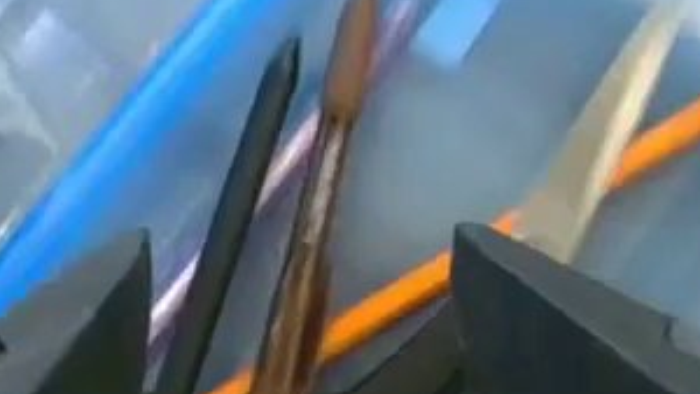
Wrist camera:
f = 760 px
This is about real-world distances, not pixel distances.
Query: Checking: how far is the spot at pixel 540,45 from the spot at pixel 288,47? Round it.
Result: 7 centimetres
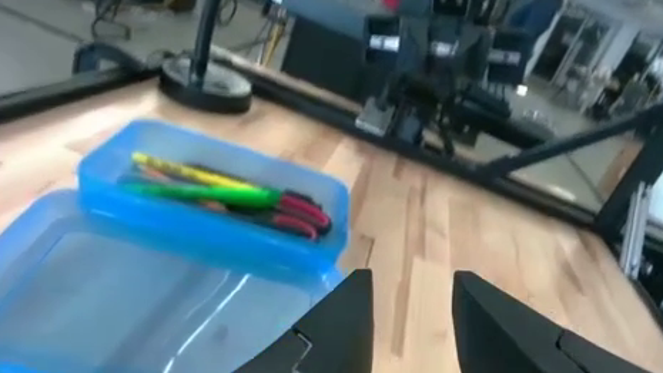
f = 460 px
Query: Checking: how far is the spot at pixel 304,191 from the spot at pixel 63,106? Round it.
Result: 29 centimetres
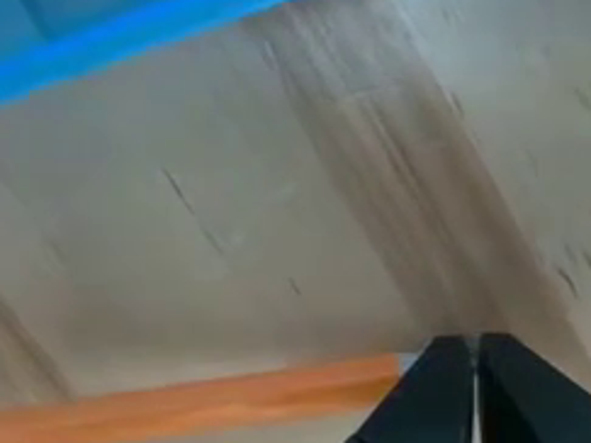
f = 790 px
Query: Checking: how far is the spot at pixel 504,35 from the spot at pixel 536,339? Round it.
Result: 4 centimetres
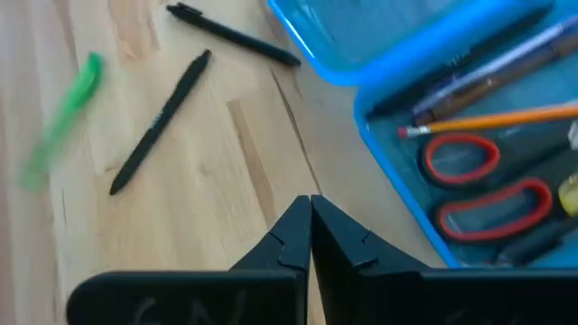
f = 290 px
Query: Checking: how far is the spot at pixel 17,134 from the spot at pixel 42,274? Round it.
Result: 14 centimetres
